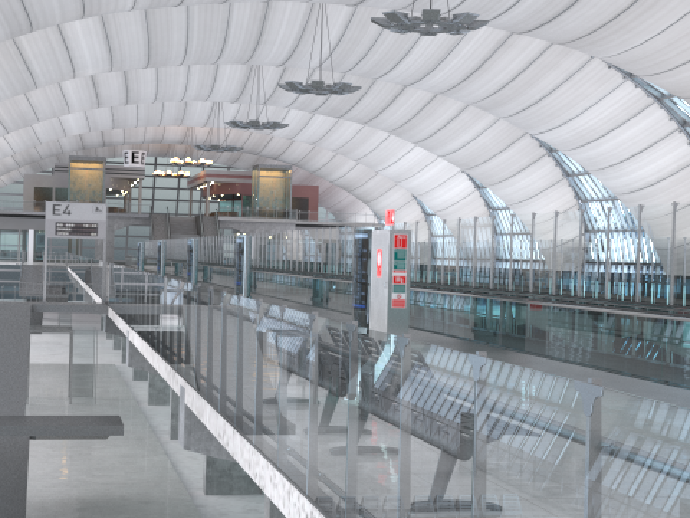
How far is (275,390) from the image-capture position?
333 inches

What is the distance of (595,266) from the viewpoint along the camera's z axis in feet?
60.6

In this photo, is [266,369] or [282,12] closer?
[266,369]

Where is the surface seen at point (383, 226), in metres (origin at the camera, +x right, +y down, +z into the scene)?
(0.91, -0.77, 30.30)

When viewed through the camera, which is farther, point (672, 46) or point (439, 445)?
point (672, 46)

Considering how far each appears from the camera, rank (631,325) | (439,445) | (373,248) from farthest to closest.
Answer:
(373,248) → (631,325) → (439,445)

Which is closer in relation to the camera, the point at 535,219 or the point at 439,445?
the point at 439,445

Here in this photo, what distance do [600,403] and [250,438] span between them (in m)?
6.13

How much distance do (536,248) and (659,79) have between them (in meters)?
37.7

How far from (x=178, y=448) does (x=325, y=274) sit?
1039 cm

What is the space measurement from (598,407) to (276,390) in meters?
5.05

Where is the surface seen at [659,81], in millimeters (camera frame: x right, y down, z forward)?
(13915, -7861, 56307)

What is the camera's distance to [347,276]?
32528 mm

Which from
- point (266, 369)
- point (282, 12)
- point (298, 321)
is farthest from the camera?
point (282, 12)

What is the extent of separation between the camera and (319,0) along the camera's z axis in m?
52.9

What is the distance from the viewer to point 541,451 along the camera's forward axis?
3.91 meters

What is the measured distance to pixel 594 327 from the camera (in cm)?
1481

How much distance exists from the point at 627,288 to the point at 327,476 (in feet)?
37.2

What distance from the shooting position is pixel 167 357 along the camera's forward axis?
16.0 meters

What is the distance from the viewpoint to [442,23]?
42.3 metres

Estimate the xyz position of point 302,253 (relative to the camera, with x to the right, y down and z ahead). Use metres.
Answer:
(-1.32, -0.16, 39.73)

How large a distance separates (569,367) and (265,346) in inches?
281

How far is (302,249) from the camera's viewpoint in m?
39.7
